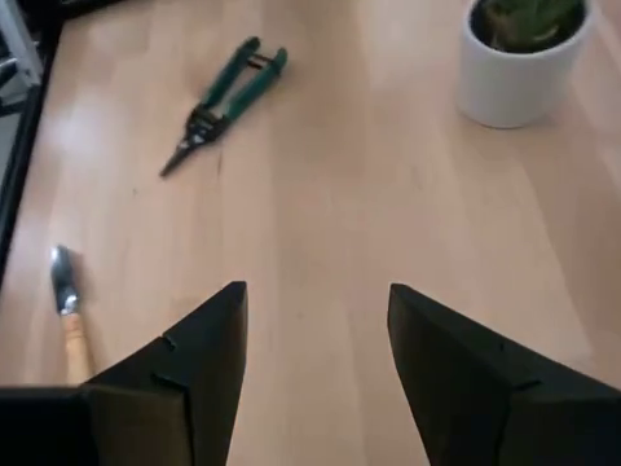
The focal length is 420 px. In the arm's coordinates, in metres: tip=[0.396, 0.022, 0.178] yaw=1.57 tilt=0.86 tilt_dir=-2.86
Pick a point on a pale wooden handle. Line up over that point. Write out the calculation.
Pale wooden handle: at (79, 364)
Going straight down, the gripper lands at: (388, 382)
Error right in the picture ≈ -0.229 m
Error up in the picture ≈ 0.018 m
Picture right, in the arm's axes = (cos(yaw), sin(yaw)) = (cos(1.57), sin(1.57)) = (0.001, 1.000)
Picture up, in the arm's axes = (-sin(yaw), cos(yaw)) = (-1.000, 0.001)
Move = error right · picture right + error up · picture up = -0.229 · (0.001, 1.000) + 0.018 · (-1.000, 0.001) = (-0.018, -0.229) m
New position = tip + move = (0.396, 0.022) + (-0.018, -0.229) = (0.378, -0.207) m
Length of the move = √((-0.018)² + (-0.229)²) = 0.230 m
Lined up already (within 0.02 m)? 0.230 ≥ 0.02, so no
